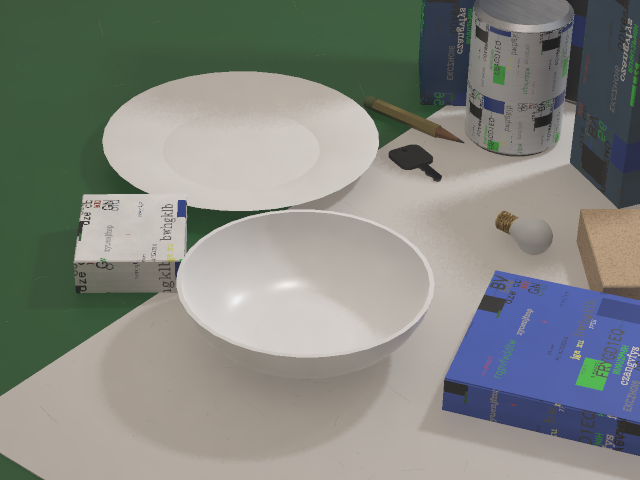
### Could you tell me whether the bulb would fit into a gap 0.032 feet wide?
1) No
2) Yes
1)

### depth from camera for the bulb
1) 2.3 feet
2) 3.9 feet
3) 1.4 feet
2)

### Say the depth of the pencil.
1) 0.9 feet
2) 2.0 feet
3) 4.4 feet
3)

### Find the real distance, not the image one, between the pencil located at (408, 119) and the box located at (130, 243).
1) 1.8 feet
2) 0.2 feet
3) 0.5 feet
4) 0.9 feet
4)

